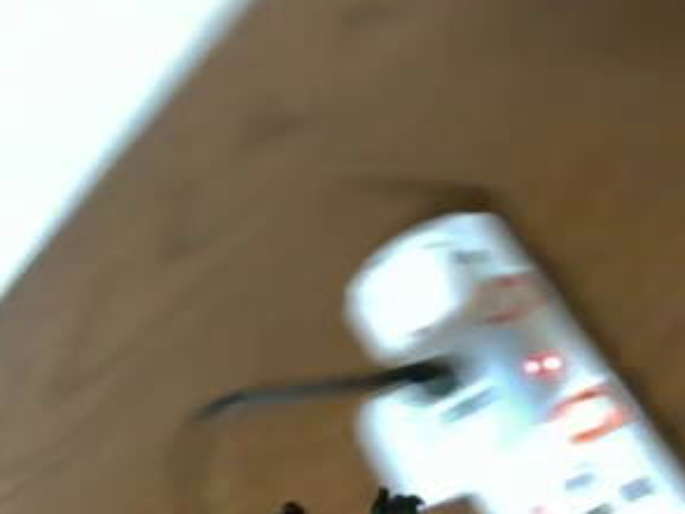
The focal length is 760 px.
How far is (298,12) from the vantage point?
43.7 centimetres

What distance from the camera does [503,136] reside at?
349 millimetres

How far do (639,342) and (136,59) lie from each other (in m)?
0.33

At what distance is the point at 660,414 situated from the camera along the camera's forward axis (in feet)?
0.95

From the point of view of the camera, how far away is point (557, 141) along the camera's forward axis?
13.14 inches

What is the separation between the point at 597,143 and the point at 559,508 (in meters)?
0.15

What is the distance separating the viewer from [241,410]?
0.41 m

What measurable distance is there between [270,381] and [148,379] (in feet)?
0.32

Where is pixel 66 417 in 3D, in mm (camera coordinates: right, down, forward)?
(-186, 108, 500)

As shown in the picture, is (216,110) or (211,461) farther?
(216,110)

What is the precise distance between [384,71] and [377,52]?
0.01m

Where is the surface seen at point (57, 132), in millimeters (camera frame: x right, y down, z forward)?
(-181, -79, 478)

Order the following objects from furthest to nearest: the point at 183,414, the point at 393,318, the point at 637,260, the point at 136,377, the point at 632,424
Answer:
the point at 136,377, the point at 183,414, the point at 393,318, the point at 637,260, the point at 632,424

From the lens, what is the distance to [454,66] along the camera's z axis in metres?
0.37

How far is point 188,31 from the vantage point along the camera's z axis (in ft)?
1.52

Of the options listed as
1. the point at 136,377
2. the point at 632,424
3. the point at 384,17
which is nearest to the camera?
the point at 632,424

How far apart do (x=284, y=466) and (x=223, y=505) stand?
0.05m

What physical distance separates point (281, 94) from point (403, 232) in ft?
0.39

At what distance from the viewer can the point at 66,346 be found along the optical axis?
51.2 cm

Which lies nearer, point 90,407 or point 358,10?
point 358,10

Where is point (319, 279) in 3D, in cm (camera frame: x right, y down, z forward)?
(-1.3, 1.2, 39.6)

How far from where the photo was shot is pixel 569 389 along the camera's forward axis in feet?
0.94

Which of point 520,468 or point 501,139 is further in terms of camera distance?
point 501,139
